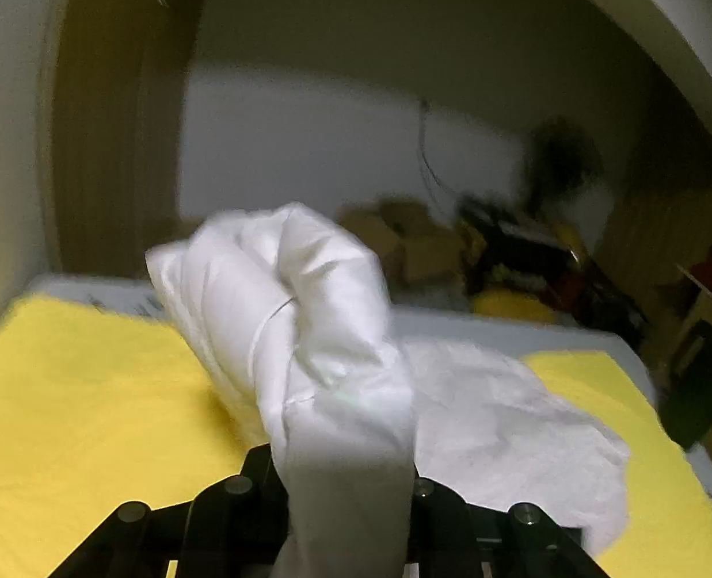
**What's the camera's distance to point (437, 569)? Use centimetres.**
5.2

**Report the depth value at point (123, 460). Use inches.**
9.7

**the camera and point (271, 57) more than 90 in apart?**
no

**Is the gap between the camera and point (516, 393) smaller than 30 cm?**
no

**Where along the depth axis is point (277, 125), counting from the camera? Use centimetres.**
149.0

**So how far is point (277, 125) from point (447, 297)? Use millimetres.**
1098

